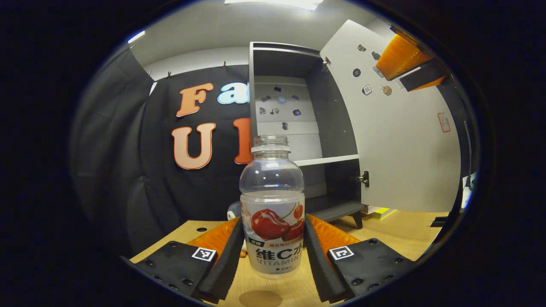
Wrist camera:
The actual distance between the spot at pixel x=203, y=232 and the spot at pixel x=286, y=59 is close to 1081 mm.
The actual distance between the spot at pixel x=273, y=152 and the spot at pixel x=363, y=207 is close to 439 mm.
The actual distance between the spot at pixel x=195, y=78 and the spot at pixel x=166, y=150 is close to 733 mm.
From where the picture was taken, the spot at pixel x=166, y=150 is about 727 mm away.
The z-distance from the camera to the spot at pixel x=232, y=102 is 853 mm.
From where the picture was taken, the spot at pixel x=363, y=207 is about 356 mm away.
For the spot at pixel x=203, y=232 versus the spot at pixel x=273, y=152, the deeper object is the spot at pixel x=203, y=232.
